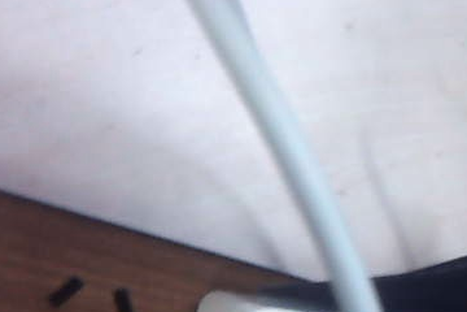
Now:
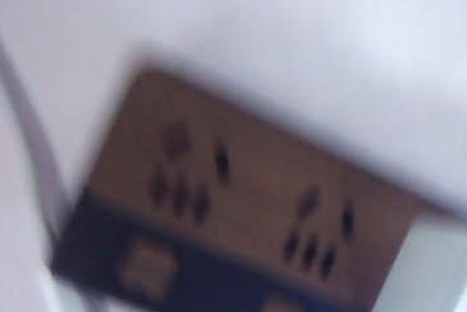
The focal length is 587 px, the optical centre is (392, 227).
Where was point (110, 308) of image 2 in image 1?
out of view
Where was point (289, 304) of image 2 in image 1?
out of view
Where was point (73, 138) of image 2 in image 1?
out of view
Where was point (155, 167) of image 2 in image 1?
out of view
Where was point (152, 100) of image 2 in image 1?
out of view
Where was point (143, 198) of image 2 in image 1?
out of view
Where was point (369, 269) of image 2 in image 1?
out of view
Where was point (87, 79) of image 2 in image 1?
out of view
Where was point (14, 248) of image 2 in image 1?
out of view
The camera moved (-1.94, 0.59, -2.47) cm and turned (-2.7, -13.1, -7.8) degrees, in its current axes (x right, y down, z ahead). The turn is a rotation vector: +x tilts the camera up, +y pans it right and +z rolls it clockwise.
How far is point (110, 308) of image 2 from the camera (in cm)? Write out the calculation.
Match in image 1: out of view, so can't triangulate
Depth by eye ~ 20.2 cm
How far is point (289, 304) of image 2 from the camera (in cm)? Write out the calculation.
Match in image 1: out of view, so can't triangulate
Depth by eye ~ 18.5 cm
